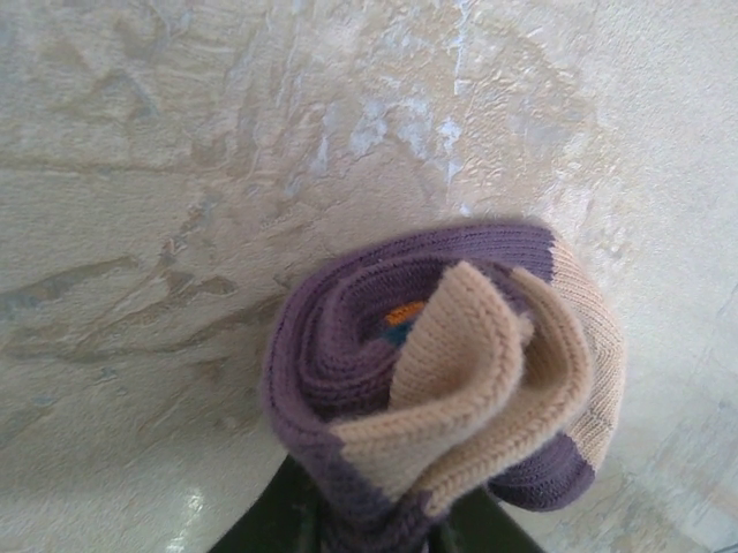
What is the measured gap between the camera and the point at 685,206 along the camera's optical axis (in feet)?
0.52

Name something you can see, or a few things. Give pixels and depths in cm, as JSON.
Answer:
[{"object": "table", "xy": [150, 173], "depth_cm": 7.7}]

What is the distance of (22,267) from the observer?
0.240 feet

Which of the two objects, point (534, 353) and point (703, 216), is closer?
point (534, 353)

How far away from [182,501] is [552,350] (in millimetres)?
89

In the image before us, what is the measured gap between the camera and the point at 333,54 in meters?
0.08

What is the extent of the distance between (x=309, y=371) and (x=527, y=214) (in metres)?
0.08

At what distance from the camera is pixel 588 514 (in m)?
0.22

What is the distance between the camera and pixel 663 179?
0.15 meters

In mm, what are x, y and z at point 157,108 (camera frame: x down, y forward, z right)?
(-27, 74, -34)

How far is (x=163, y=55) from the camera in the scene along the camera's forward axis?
0.07m

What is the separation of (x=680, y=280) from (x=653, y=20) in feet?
0.34

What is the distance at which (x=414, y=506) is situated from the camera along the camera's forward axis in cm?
6.3

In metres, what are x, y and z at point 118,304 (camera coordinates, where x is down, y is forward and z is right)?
(0.006, 0.082, -0.045)

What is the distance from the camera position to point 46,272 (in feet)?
0.25

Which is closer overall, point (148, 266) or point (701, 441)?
point (148, 266)

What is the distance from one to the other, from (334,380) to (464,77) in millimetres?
71

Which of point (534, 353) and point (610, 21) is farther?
point (610, 21)
